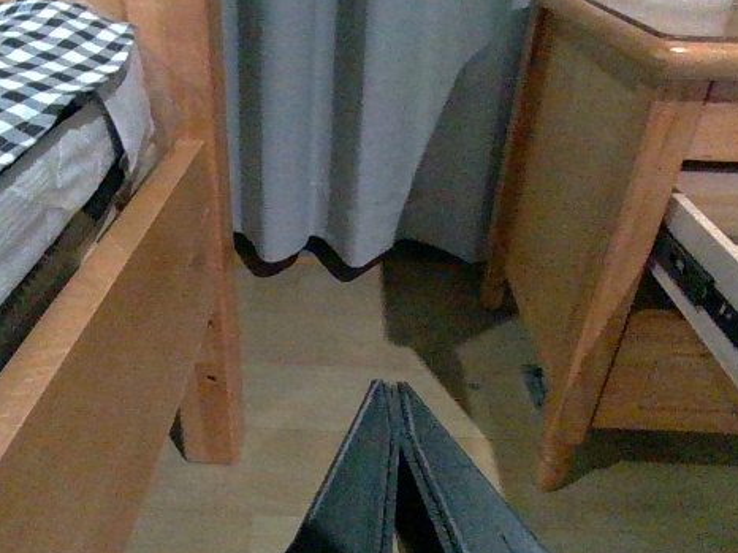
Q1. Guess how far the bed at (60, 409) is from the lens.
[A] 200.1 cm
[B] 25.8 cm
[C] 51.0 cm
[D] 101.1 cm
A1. B

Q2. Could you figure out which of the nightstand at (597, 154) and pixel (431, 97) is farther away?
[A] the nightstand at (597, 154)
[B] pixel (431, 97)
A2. B

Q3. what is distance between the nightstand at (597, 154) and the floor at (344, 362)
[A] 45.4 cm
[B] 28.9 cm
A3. A

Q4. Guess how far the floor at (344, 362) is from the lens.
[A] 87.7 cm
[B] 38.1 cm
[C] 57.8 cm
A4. A

